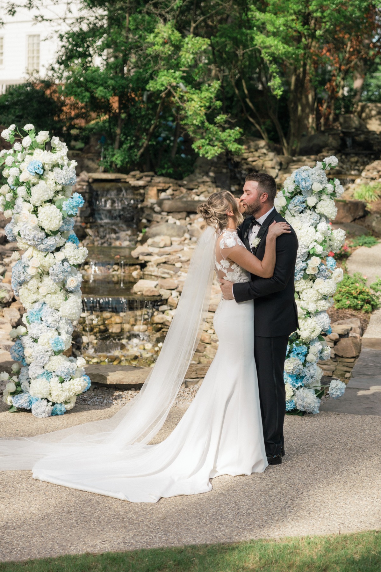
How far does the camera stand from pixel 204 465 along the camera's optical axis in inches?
162

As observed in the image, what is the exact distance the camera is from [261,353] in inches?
168

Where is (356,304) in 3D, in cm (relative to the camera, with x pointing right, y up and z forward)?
(315, -35, 1060)

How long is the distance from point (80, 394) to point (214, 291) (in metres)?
5.74

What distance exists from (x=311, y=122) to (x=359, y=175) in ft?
13.6

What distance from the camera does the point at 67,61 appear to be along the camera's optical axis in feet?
55.5

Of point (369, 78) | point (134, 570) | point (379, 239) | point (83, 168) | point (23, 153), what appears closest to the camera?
point (134, 570)

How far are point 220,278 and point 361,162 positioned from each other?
61.6 feet

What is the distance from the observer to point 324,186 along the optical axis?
560 centimetres

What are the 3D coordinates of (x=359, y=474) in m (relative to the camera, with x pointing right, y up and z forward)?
(1.26, -1.41, 4.17)

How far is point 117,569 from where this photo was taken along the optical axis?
2.89m

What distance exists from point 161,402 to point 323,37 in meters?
17.8

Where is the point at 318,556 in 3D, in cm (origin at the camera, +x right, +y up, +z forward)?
(70, -147, 305)

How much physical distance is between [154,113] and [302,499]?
53.7 ft

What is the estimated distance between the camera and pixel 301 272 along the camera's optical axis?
18.4 feet

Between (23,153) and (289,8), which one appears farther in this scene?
(289,8)

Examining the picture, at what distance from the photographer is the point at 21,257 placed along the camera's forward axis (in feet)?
18.7

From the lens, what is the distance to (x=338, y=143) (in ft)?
69.5

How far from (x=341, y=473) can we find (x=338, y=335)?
4928 millimetres

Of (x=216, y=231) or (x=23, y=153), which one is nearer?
(x=216, y=231)

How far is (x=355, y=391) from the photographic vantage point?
22.0 ft

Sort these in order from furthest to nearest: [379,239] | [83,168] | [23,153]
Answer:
[83,168]
[379,239]
[23,153]
